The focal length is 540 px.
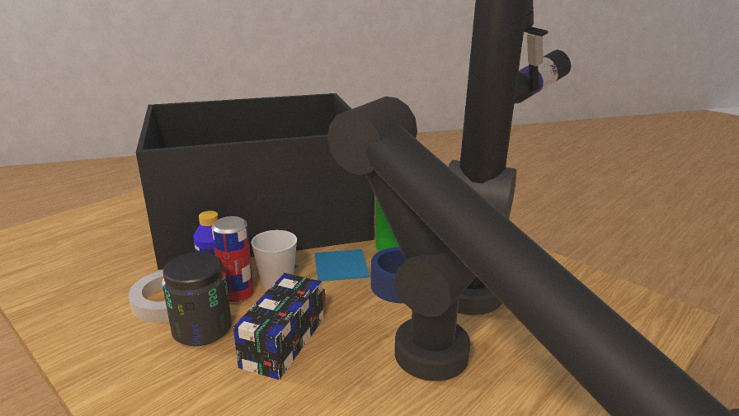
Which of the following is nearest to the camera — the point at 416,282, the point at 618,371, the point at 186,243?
the point at 618,371

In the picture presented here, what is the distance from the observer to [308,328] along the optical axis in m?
0.77

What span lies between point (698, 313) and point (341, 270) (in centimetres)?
58.2

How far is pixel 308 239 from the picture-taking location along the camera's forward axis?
1.01m

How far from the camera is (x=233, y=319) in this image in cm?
82.4

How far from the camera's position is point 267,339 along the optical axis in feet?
2.24

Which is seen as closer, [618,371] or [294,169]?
[618,371]

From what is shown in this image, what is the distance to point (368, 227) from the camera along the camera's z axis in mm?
1037

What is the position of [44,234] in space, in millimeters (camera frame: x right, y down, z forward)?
(-643, 52, 1061)

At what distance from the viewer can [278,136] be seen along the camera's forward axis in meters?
1.21

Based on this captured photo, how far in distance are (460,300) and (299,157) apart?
0.37 metres

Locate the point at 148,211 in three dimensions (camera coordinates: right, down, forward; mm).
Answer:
(-370, 6, 898)

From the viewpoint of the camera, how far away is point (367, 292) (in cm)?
89.1

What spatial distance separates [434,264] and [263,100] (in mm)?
679

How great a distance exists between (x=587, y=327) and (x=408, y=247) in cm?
28.6

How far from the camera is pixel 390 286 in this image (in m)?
0.85

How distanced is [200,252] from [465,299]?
40.4 cm

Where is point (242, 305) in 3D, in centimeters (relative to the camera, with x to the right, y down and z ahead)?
(-20.2, 15.6, 85.5)

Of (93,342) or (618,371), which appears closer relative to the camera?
(618,371)

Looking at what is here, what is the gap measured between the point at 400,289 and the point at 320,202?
349 millimetres

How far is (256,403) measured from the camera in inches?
26.46

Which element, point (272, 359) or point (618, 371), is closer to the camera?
point (618, 371)

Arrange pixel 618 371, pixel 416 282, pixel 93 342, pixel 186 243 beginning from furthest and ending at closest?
pixel 186 243, pixel 93 342, pixel 416 282, pixel 618 371
